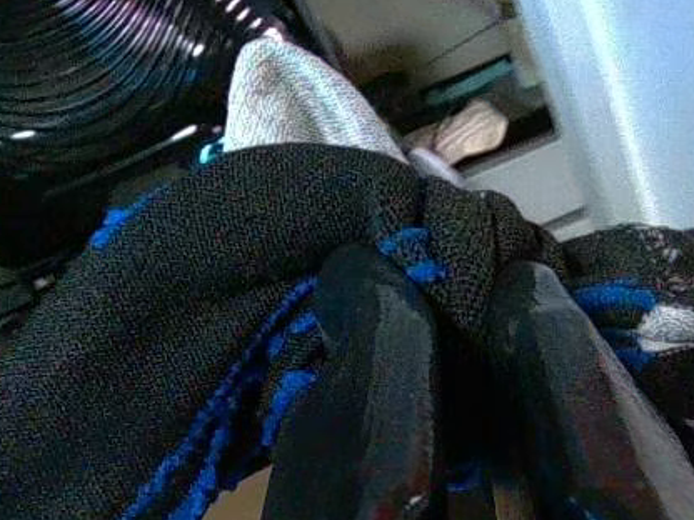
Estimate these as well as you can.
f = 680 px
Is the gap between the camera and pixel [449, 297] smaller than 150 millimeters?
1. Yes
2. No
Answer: 1. Yes
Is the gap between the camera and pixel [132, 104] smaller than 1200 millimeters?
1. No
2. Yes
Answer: 2. Yes
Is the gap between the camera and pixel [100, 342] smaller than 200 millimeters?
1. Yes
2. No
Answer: 1. Yes
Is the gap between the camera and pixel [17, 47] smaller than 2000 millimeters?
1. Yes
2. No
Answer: 1. Yes
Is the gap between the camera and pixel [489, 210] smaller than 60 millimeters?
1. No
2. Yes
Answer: 1. No
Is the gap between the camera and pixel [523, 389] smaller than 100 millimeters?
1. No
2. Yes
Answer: 2. Yes
